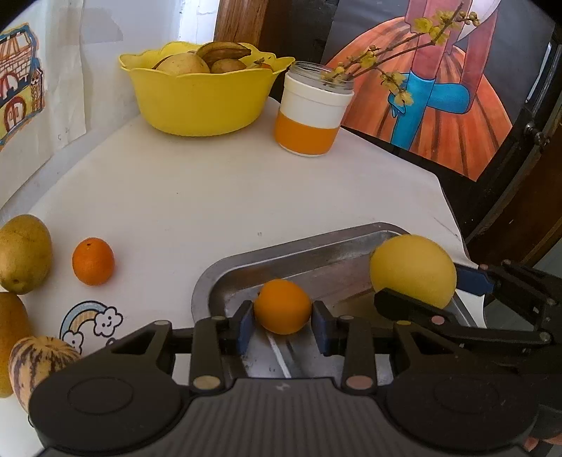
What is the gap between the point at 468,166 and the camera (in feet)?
2.070

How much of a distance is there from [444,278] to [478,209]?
2.853 feet

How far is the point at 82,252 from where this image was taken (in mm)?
136

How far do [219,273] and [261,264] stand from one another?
30 millimetres

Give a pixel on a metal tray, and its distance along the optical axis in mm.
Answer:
[246,261], 178 mm

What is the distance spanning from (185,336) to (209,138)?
266 millimetres

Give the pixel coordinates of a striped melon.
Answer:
[38, 359]

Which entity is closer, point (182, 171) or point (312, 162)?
point (182, 171)

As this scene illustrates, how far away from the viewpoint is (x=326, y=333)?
0.341ft

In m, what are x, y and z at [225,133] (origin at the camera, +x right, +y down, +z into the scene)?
(-0.069, -0.133, 0.289)

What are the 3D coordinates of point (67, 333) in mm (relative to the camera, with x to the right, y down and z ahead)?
(-145, 60, 122)

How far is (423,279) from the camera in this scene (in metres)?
0.135

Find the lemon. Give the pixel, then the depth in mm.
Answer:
(413, 270), 139 mm

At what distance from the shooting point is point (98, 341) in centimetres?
12.8

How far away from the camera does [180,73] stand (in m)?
0.196

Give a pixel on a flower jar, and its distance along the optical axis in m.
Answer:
(313, 115), 0.264 m

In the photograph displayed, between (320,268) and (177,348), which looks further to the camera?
(320,268)

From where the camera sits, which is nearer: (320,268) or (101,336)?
(101,336)

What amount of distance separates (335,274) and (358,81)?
0.546 m

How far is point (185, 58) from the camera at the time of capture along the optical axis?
0.655ft

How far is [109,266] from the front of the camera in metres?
0.149
